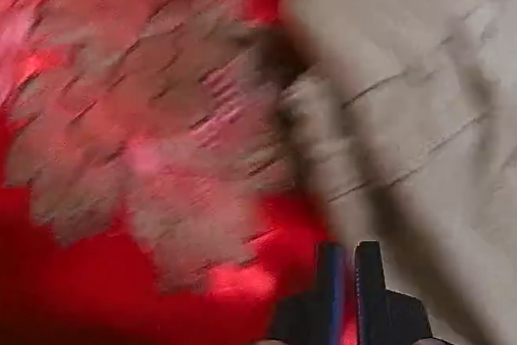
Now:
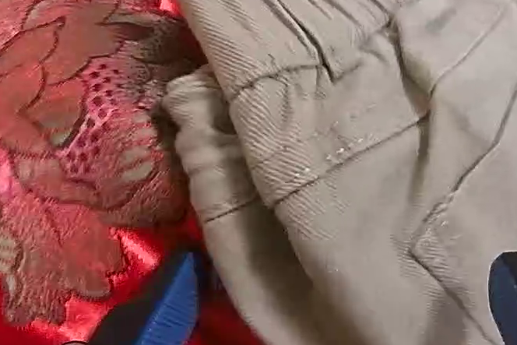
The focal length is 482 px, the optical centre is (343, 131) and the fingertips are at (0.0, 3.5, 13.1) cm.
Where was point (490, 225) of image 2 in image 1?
out of view
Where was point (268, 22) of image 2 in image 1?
[368, 38]
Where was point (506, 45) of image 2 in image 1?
out of view
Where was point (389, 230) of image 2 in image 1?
[464, 204]
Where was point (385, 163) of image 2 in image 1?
[458, 151]
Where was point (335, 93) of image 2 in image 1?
[420, 97]
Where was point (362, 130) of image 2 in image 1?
[442, 126]
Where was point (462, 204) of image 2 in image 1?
[511, 183]
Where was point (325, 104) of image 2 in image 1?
[415, 106]
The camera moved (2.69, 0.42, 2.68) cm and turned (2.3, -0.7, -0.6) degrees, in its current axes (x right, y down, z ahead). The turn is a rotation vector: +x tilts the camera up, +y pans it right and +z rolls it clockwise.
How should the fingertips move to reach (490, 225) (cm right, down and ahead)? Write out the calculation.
In image 1: out of view, so can't triangulate
Depth by eye: about 13.5 cm
Right of the camera: about 4.3 cm
Down from the camera: about 2.8 cm
From the fingertips = (right, down, depth) - fingertips = (4.3, 2.8, 13.5) - (0.0, 3.5, 13.1) = (4.3, -0.7, 0.4) cm
Between the fingers? maybe
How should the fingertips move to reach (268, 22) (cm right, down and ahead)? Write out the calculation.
In image 1: (368, 38)
Lens distortion: small
With the camera's turn undone = (368, 38) rotated by (-2.3, 0.7, 0.6) degrees = (375, 58)
Parallax in x = 375 - 268 = 107 px
Pixels from centre = 375 - 343 = 32 px
Depth = (focal length * move right - pixels from centre * move ahead) / parallax = (482 * 2.69 - 32 * 2.68) / 107 = (1296.58 - 85.76) / 107 = 1210.82 / 107 = 11.3 cm
Right of the camera = (x - centre x) * depth / focal length = (268 - 343) * 11.3 / 482 = -1.8 cm
Down from the camera = (y - centre y) * depth / focal length = (22 - 131) * 11.3 / 482 = -2.6 cm
From the fingertips = (right, down, depth) - fingertips = (-1.8, -2.6, 11.3) - (0.0, 3.5, 13.1) = (-1.8, -6.1, -1.8) cm
Between the fingers? no
